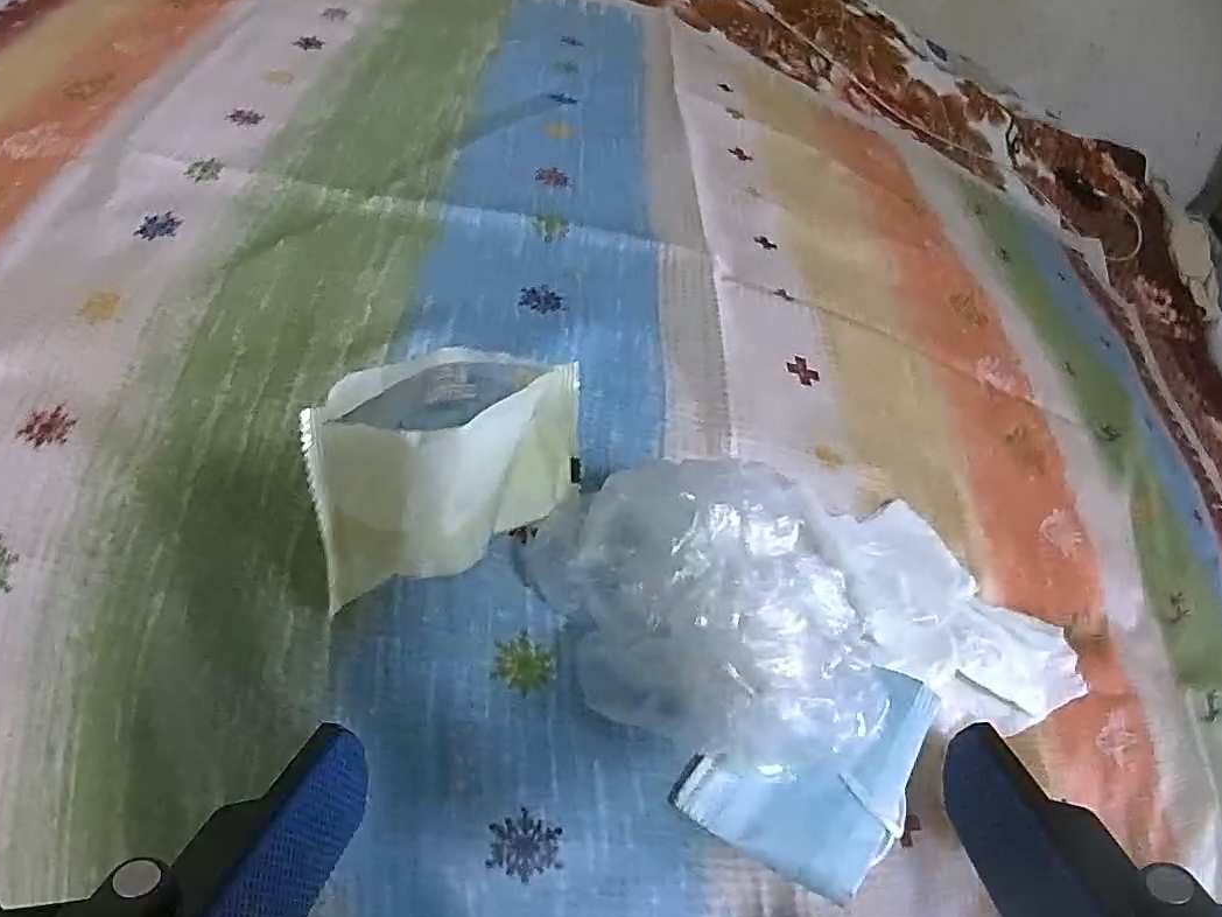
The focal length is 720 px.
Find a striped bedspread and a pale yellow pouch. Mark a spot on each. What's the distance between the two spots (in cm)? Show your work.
Striped bedspread: pixel (58, 490), depth ~ 18.1 cm
Pale yellow pouch: pixel (440, 484), depth ~ 19.1 cm
Offset in the image plane ~ 14.3 cm
Depth offset = 19.1 - 18.1 = 1.0 cm
Straight-line distance = sqrt(offset in the image plane**2 + depth offset**2) = sqrt(14.3**2 + 1.0**2) = 14.3 cm
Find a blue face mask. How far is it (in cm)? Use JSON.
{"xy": [800, 803], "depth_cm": 21.8}
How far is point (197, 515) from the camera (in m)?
0.202
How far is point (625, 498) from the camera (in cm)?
21.5
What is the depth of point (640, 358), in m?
0.322
